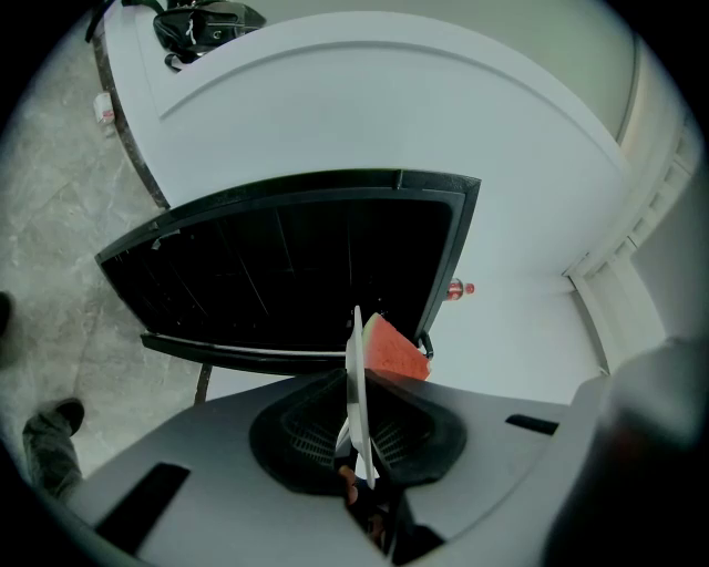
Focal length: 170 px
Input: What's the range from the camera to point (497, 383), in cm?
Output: 57.5 centimeters
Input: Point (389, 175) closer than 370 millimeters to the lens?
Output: yes
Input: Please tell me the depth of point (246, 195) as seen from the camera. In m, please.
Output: 0.178 meters
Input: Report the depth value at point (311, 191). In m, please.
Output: 0.181 meters
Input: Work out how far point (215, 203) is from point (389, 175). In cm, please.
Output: 23.3 centimeters
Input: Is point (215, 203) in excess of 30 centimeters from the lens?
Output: no
